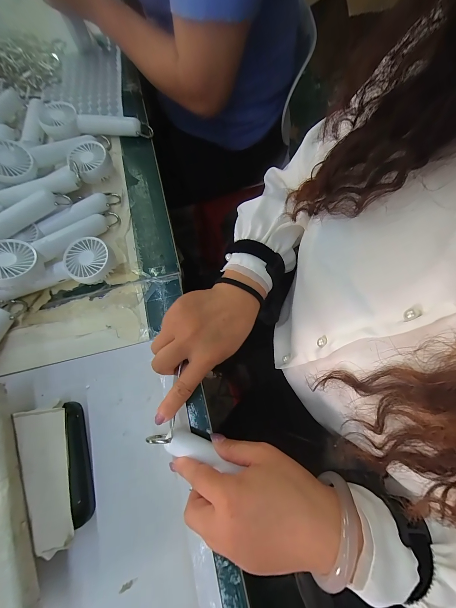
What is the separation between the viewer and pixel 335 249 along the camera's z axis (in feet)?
0.683

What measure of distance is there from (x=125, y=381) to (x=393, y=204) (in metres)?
0.312

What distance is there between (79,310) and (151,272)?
100mm

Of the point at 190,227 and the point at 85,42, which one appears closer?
the point at 85,42

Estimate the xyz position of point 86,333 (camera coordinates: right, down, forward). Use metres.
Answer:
(-0.174, 0.036, 0.299)

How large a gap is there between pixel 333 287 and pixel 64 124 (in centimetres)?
45.2

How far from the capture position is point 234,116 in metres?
0.476

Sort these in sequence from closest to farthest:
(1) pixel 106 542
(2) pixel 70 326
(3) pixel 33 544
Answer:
(3) pixel 33 544
(1) pixel 106 542
(2) pixel 70 326

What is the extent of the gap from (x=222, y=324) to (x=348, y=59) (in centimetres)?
161.7

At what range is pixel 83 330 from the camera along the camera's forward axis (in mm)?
299

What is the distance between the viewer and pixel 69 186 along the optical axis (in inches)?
13.03

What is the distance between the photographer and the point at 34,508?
0.220 meters

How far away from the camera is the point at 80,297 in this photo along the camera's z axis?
1.032 ft

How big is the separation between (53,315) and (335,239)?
331mm

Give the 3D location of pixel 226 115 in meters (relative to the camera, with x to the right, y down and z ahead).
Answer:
(-0.004, -0.358, 0.462)

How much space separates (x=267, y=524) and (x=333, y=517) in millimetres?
47

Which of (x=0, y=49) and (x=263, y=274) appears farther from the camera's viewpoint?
(x=0, y=49)

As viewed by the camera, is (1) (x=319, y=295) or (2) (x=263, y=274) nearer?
(1) (x=319, y=295)

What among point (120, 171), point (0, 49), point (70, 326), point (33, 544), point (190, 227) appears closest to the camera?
point (33, 544)

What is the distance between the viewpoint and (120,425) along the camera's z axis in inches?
10.58

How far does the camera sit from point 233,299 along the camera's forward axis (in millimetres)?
254

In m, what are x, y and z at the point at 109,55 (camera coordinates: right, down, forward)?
(-0.226, -0.476, 0.465)

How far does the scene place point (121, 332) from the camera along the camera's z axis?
0.301m
